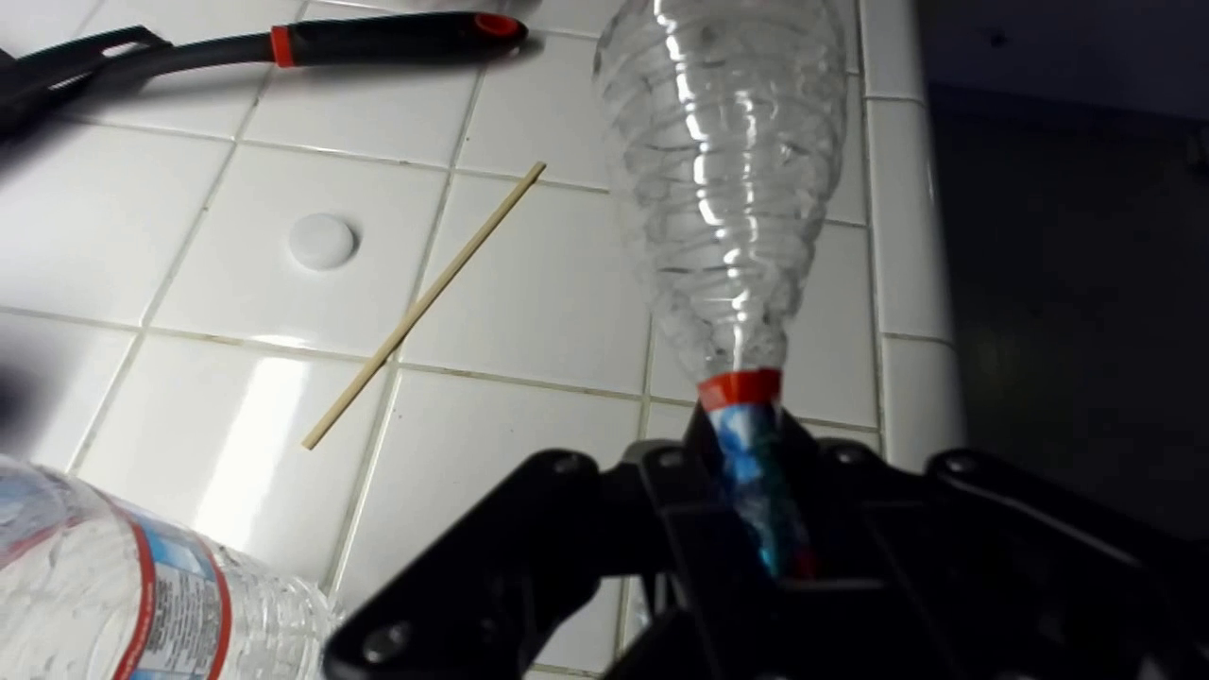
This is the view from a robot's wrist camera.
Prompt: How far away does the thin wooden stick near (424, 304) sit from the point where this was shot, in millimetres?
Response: about 329 millimetres

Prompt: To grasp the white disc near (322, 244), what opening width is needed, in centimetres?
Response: about 3 centimetres

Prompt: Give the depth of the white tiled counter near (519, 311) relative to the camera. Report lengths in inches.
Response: about 13 inches

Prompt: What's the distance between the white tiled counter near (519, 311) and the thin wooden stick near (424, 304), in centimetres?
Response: about 5 centimetres

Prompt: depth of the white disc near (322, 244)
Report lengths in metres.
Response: about 0.34 metres

